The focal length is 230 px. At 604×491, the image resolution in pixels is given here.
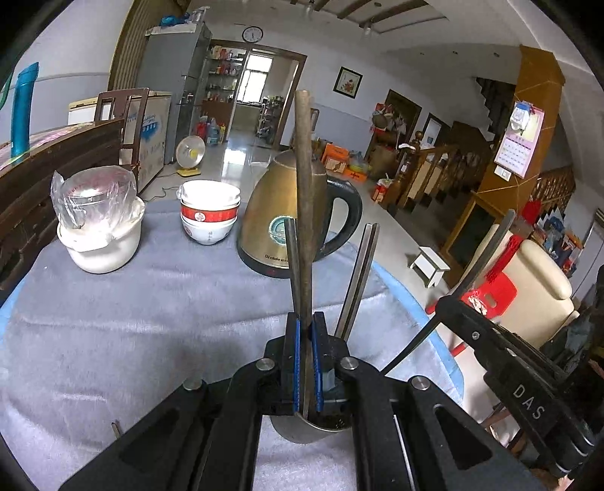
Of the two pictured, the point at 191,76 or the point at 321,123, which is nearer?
the point at 191,76

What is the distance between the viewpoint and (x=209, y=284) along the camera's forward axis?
0.366 m

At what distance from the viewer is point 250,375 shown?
0.073 meters

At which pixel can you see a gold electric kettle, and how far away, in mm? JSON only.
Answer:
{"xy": [276, 212], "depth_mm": 366}

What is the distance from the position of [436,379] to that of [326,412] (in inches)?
14.58

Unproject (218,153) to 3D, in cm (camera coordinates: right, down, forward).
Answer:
(-125.4, -160.7, 312.2)

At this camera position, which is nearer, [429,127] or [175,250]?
[175,250]

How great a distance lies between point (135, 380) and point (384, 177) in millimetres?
4773

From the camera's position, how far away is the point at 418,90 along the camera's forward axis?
11.796ft

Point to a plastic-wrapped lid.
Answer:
(98,223)

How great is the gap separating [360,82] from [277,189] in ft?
15.559

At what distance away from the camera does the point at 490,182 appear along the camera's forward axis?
146.5cm

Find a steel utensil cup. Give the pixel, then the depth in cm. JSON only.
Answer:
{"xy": [302, 429], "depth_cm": 16.7}

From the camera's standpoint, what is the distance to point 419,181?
2744mm

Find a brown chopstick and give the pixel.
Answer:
(303,181)

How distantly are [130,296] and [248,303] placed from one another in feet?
0.650

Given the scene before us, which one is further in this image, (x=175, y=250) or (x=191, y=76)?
(x=191, y=76)

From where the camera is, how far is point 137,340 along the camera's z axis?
244 mm

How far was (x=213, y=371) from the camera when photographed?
25.3 centimetres

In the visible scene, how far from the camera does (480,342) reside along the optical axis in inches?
3.86

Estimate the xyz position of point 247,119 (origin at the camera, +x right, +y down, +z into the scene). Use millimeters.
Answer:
(-1135, -2960, 4184)

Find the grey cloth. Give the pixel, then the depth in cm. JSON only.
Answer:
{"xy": [151, 302], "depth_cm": 29.8}
